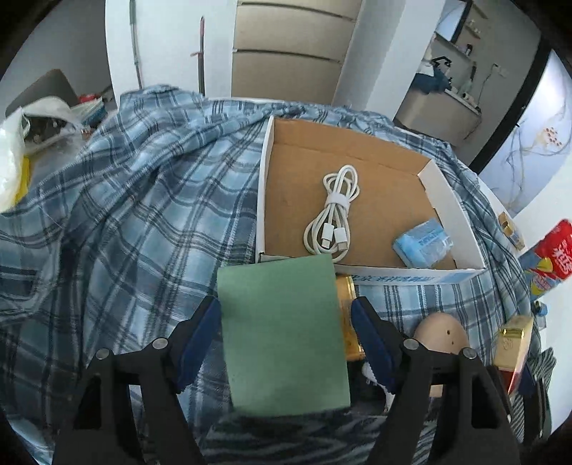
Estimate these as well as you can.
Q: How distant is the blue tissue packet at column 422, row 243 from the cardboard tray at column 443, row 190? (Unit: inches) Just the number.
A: 4.9
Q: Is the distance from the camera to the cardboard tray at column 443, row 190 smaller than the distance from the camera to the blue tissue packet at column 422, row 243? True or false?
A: False
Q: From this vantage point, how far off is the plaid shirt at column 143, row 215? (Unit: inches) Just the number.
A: 6.7
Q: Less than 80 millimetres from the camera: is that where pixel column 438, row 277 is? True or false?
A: False
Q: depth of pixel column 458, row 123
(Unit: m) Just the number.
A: 1.100
